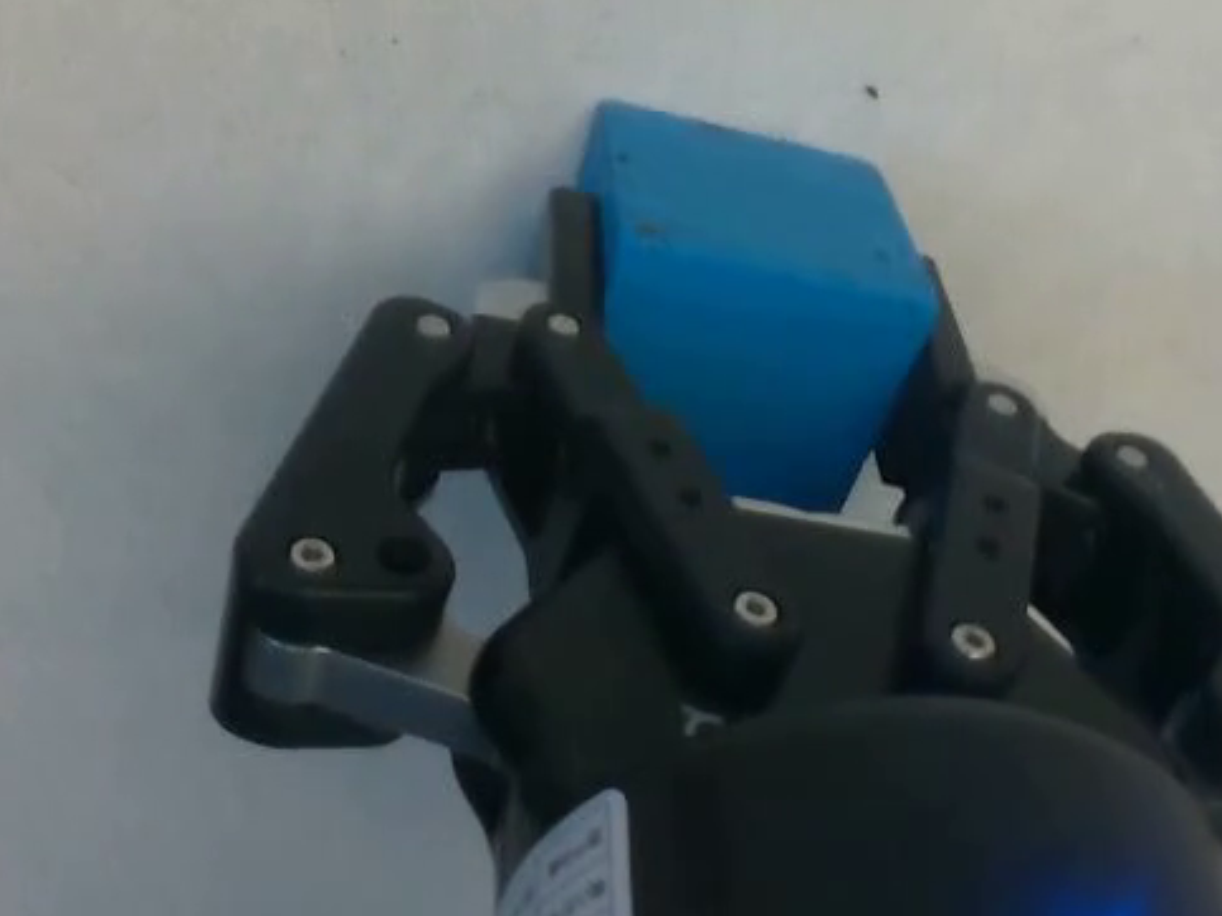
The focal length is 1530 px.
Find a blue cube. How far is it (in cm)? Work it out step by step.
Location: (772, 299)
Endpoints: (606, 281), (916, 354)
Span in pixels = √((916 − 606)² + (354 − 281)²) = 318 px
Real span ≈ 4.5 cm
Depth = focal length × real span / span in pixels = 1530 × 4.5 / 318 = 21.7 cm
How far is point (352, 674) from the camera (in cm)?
15.2
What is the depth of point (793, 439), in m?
0.23
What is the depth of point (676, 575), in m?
0.14
